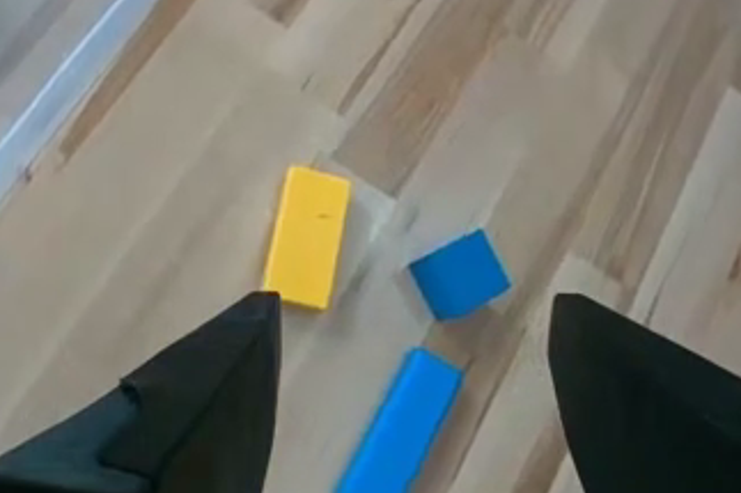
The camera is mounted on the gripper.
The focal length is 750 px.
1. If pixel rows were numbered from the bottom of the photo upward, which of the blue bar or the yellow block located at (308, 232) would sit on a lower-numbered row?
The blue bar.
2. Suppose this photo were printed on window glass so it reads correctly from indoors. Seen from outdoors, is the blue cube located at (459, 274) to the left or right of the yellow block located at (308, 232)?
Left.
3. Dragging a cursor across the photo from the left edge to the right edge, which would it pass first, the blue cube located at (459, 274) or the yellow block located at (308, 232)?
The yellow block.
